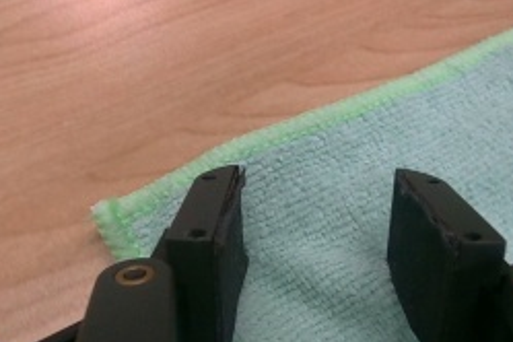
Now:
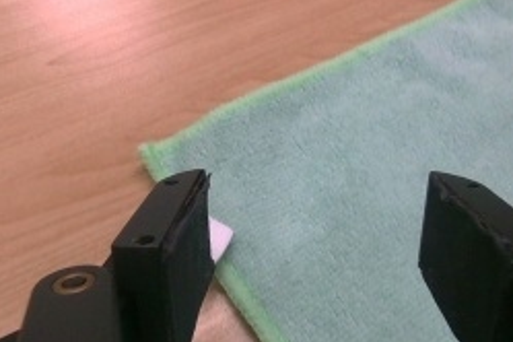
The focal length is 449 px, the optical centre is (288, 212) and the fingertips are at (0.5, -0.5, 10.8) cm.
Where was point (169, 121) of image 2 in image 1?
[157, 149]
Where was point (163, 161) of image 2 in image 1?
[133, 229]
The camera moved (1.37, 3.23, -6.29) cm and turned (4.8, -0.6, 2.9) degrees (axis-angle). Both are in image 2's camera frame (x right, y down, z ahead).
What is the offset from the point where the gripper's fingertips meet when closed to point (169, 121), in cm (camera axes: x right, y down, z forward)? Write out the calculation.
Same point in image 1: (157, 149)
Lens distortion: small
Corrected for the turn = (157, 149) rotated by (-4.8, 0.6, -2.9) degrees = (161, 194)
Disparity in y = 194 − 121 = 73 px
Pixels from centre = 194 − 212 = -18 px
Depth = (focal length × move down − pixels from centre × move ahead) ÷ disparity = (449 × 3.23 − (-18) × (-6.29)) ÷ 73 = (1450.27 − 113.22) ÷ 73 = 1337.05 ÷ 73 = 18.3 cm
Right of the camera = (x − centre x) × depth ÷ focal length = (169 − 288) × 18.3 ÷ 449 = -4.9 cm
Down from the camera = (y − centre y) × depth ÷ focal length = (121 − 212) × 18.3 ÷ 449 = -3.7 cm
Offset = (right, down, depth) − fingertips = (-4.9, -3.7, 18.3) − (0.5, -0.5, 10.8) = (-5.4, -3.2, 7.5) cm
If I closed now, would that point be between the fingertips? no
